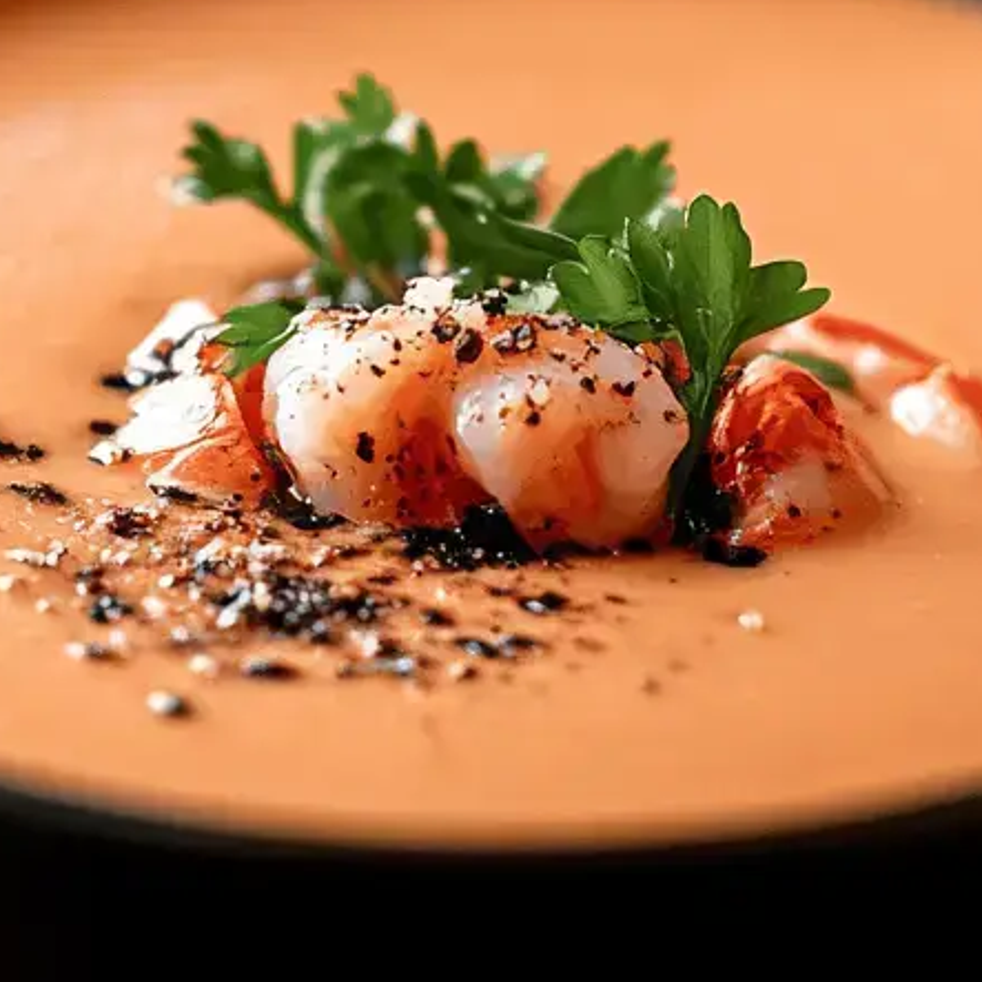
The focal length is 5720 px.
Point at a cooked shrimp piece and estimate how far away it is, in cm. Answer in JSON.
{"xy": [909, 386], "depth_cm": 42.0}
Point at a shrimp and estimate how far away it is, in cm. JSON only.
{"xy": [473, 420], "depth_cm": 39.5}
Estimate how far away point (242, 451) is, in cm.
40.7
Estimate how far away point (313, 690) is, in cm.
37.3
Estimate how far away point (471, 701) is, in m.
0.372
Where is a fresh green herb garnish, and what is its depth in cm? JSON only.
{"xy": [508, 244], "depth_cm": 43.1}
